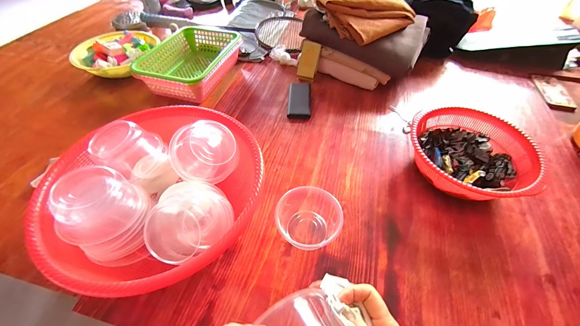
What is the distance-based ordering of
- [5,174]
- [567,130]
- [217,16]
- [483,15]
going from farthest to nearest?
[217,16] > [483,15] > [567,130] > [5,174]

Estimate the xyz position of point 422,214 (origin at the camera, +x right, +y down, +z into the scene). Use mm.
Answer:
(262, 101, 501)

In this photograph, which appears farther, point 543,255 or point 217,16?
point 217,16

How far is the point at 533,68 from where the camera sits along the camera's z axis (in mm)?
836

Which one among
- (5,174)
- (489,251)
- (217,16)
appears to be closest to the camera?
(489,251)

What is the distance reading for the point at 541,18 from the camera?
1126mm

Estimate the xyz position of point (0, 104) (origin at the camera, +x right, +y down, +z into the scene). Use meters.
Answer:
(-0.819, -0.165, 0.715)

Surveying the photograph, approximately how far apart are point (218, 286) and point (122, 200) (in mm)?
205

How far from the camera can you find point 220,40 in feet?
2.839

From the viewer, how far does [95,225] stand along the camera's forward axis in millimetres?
360

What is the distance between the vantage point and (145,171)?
45.9 centimetres

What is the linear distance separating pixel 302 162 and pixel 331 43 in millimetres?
385

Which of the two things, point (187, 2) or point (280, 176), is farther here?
point (187, 2)

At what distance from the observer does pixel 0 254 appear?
0.452 meters

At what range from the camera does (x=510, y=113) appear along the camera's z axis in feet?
2.292

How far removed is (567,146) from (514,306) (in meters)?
0.471

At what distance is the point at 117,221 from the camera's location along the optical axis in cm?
37.1

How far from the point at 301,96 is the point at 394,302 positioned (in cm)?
53.4

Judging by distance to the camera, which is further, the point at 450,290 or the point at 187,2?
the point at 187,2

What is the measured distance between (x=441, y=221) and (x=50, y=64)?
126.7 centimetres

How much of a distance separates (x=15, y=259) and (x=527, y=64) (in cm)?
141.8

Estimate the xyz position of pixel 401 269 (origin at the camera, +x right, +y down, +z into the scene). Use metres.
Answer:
(0.192, 0.183, 0.435)

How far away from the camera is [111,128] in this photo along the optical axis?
1.501 feet
